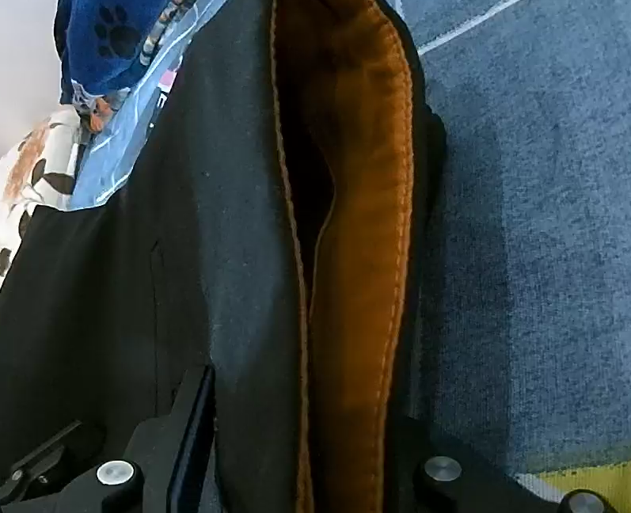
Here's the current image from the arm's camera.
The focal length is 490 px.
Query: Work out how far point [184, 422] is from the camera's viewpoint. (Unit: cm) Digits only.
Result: 9.0
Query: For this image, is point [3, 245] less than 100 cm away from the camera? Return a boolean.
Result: True
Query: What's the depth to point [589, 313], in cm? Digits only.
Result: 7.7
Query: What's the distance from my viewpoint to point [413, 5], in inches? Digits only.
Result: 5.5
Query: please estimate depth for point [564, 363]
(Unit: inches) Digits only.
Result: 3.1
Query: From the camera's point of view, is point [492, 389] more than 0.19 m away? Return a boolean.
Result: False
